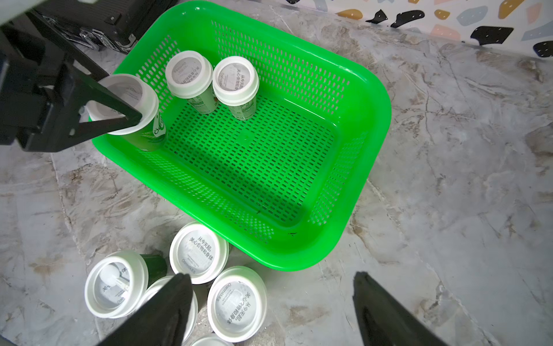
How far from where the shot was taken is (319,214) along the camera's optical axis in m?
0.26

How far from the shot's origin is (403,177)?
318 millimetres

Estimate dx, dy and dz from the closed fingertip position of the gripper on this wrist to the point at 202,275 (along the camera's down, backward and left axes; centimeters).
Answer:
(6.4, -13.5, 8.3)

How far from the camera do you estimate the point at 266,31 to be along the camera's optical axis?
0.28 meters

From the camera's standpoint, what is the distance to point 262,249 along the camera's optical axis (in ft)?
0.71

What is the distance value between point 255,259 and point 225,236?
42 millimetres

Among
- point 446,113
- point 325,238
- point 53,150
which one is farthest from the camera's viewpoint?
point 446,113

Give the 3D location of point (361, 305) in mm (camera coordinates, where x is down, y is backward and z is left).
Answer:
(57, -88, -41)

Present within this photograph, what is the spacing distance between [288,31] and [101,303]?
51.6cm

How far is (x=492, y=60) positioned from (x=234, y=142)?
496 millimetres

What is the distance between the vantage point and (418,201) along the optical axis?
30.8 centimetres

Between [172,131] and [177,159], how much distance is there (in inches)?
2.14

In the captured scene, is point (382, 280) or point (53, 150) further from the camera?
point (382, 280)

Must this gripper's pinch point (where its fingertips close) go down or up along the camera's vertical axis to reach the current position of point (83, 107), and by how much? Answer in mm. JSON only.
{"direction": "up", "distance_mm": 100}

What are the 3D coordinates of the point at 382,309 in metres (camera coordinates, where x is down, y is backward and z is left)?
(0.047, -0.072, -0.041)

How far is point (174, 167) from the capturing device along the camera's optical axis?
0.32 meters

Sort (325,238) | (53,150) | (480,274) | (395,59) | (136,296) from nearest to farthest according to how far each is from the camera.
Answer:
(53,150)
(325,238)
(136,296)
(480,274)
(395,59)

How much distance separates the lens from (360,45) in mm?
385

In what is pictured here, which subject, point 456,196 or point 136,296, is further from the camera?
point 456,196

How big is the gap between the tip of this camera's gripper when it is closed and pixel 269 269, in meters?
0.22

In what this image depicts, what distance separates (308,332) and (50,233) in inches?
18.02

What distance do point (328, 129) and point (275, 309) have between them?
0.28 metres

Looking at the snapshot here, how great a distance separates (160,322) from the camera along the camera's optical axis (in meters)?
0.07

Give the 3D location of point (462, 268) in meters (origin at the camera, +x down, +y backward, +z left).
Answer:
(0.131, -0.282, -0.278)

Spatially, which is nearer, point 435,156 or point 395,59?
point 435,156

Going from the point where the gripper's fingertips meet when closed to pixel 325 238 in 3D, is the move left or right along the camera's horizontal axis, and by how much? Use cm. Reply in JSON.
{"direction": "right", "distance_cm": 5.8}

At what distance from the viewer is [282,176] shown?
33.2 centimetres
